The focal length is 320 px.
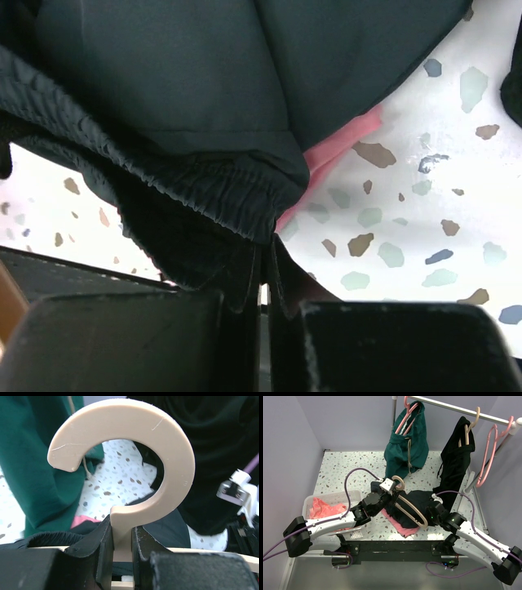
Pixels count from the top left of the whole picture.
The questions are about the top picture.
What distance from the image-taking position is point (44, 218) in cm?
31.1

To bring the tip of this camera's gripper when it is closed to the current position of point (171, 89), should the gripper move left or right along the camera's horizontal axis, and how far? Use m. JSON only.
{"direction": "left", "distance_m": 0.048}

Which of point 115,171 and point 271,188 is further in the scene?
point 115,171

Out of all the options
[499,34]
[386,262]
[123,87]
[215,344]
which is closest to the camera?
[215,344]

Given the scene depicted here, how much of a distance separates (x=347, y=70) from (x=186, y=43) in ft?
0.263

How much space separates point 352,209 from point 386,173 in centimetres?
3.0

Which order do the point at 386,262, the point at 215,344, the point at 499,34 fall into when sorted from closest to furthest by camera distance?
the point at 215,344, the point at 499,34, the point at 386,262

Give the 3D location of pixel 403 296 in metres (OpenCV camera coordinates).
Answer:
(0.088, 0.062, 0.207)

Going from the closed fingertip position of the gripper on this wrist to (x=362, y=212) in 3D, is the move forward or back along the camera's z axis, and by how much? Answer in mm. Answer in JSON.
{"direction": "forward", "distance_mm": 49}

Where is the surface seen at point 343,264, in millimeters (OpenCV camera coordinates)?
(51, 43, 215)

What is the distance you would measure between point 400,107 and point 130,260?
0.813ft

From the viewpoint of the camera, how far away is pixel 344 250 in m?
0.211

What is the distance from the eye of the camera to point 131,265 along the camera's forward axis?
28.9 centimetres

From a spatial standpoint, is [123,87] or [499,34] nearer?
[499,34]

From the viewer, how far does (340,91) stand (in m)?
0.167

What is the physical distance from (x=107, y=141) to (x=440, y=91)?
0.568 ft

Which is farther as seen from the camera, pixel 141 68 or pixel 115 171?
pixel 115 171

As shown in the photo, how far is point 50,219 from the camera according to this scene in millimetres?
308

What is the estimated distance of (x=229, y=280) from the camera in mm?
90

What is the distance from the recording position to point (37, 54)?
19.3 centimetres

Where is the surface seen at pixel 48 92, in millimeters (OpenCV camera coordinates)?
(-112, -55, 161)

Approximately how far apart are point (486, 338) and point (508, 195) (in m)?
0.173

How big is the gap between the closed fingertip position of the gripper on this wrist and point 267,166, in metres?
0.039

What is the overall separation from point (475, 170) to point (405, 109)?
5.0 cm

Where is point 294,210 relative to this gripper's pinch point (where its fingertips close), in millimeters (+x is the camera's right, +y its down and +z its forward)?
(19, -11, 65)

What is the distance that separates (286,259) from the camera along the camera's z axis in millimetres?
108

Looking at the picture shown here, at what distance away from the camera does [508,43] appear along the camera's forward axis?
0.148 m
